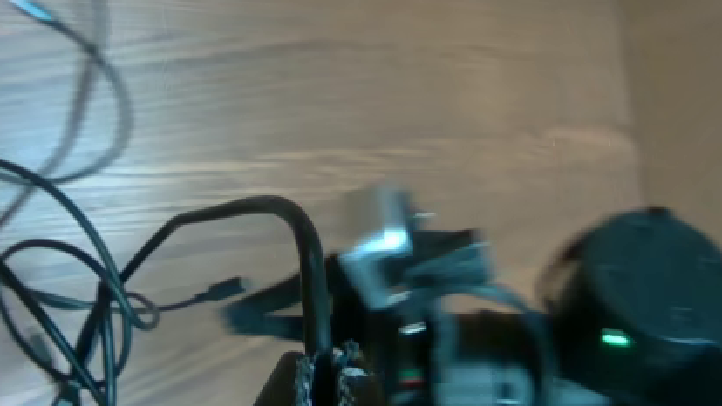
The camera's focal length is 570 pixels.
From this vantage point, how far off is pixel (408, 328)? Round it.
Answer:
10 inches
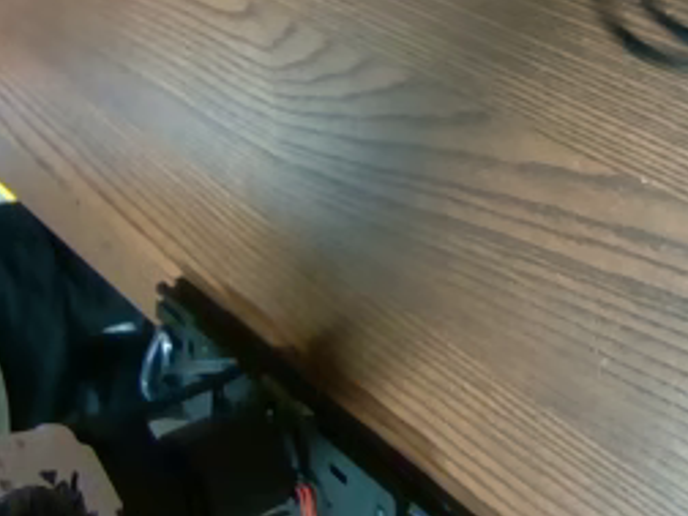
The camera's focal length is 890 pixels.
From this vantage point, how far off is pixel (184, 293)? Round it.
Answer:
25 inches
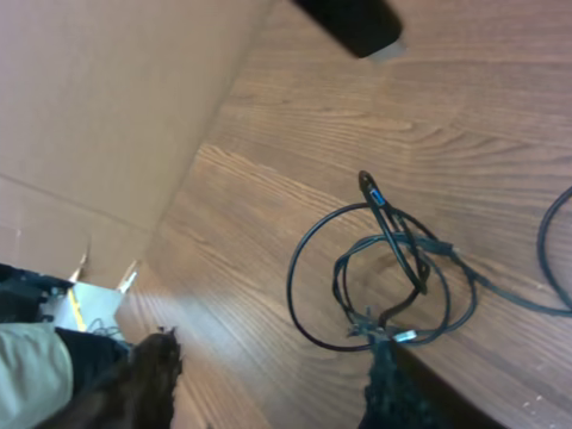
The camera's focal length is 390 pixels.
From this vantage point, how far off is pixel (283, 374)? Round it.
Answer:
19 inches
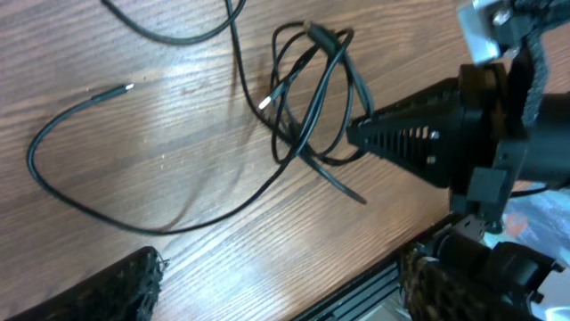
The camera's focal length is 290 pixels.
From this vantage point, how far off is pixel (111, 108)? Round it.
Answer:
11 inches
